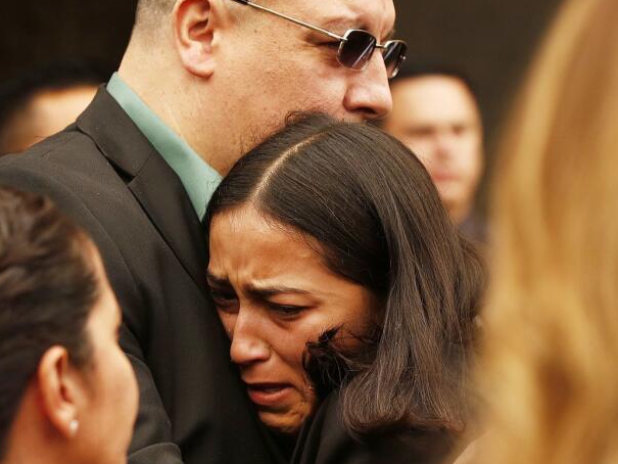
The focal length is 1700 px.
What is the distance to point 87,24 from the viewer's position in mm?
6315

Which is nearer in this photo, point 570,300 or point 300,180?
point 570,300

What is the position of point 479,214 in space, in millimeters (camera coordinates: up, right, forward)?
(71, 676, 6735)

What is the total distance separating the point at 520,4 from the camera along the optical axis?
6.12 m

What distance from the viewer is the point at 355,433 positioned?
2862mm

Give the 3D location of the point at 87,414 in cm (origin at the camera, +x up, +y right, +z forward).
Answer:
(-23, -29, 219)

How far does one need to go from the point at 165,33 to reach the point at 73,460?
150cm

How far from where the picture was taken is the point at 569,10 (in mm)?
1609

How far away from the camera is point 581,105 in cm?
154

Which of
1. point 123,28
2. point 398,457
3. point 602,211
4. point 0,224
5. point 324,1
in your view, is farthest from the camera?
point 123,28

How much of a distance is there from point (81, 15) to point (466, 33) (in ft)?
4.67

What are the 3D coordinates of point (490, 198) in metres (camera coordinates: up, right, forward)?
(0.04, 0.20, 1.83)

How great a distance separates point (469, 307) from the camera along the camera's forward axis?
125 inches

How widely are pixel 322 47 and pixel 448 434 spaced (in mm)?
929

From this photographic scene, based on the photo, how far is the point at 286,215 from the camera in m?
3.04

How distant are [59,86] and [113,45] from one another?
715mm

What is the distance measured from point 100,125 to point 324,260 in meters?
0.54

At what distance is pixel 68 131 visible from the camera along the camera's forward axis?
328 cm

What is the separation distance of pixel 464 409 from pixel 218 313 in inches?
19.0

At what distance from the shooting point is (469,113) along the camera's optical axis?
628 cm

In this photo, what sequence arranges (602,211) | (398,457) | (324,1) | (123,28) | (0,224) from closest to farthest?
1. (602,211)
2. (0,224)
3. (398,457)
4. (324,1)
5. (123,28)

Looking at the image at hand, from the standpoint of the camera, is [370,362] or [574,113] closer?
[574,113]

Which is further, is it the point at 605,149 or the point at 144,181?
the point at 144,181
